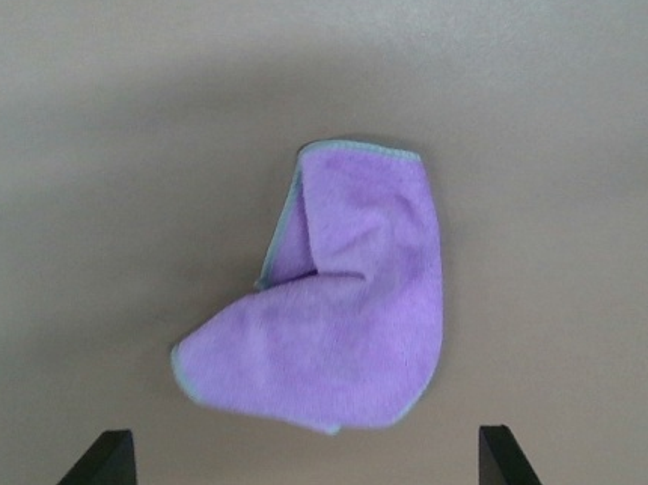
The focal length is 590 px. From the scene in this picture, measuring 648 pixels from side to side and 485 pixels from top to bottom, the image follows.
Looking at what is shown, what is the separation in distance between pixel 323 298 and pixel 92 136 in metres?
0.163

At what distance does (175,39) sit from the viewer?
32.2 centimetres

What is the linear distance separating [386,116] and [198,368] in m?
0.189

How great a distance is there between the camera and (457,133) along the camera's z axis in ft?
1.101

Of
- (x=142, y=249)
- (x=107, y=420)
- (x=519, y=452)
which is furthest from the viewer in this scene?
(x=107, y=420)

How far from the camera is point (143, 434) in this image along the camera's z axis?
407 millimetres

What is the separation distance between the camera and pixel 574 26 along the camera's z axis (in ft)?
1.030

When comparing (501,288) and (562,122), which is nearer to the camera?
(562,122)

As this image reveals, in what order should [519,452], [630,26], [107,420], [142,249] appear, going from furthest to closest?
[107,420] > [142,249] > [630,26] > [519,452]

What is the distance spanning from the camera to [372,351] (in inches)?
14.10

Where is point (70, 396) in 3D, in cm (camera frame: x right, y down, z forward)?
(-16.9, 10.3, 39.8)

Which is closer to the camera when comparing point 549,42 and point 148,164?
point 549,42

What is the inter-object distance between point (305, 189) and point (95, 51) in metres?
0.139

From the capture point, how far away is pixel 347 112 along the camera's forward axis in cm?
33.3

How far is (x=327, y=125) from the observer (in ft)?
1.104

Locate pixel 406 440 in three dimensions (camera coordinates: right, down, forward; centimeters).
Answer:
(5.7, 13.7, 40.6)

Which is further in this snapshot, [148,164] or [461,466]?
[461,466]

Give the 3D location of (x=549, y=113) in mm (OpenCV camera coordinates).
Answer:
(131, -75, 330)

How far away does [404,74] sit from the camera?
32.5 cm

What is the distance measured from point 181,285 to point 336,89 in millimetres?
155

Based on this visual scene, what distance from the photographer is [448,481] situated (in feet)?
1.363

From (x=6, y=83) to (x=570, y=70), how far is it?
0.319m

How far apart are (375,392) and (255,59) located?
0.696 feet
